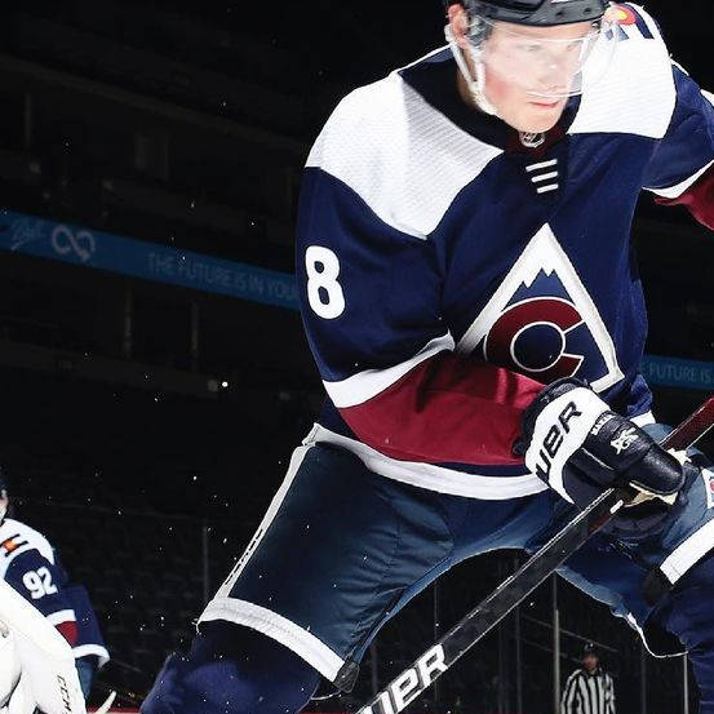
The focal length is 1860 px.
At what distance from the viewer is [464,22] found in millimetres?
2161

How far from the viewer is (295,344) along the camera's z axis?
62.3ft

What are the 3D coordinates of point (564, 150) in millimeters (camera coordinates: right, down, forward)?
(250, -247, 2239)

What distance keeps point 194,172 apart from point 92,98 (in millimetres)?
1912

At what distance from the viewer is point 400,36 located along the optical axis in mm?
20052

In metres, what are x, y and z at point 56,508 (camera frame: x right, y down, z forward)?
(-1.73, 0.87, 10.69)

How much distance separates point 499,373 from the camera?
214cm

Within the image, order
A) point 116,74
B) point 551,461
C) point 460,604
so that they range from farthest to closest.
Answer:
point 116,74 > point 460,604 > point 551,461

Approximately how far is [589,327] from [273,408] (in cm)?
1419

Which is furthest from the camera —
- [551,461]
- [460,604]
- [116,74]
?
[116,74]

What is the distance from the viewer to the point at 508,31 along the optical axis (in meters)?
2.13

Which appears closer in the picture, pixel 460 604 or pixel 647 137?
pixel 647 137

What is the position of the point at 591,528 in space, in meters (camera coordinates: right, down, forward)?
(0.27, 0.20, 2.11)

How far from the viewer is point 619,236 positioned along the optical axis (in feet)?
7.45

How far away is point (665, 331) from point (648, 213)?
174cm

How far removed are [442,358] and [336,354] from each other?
0.41 ft

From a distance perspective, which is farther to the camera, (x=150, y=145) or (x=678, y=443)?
(x=150, y=145)

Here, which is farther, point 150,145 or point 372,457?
point 150,145

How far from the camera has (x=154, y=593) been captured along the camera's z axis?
11.5 meters

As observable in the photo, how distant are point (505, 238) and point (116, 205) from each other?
1443 cm

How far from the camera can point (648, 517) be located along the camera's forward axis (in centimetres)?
210

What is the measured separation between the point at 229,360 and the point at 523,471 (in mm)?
16439

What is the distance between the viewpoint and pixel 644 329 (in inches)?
95.6
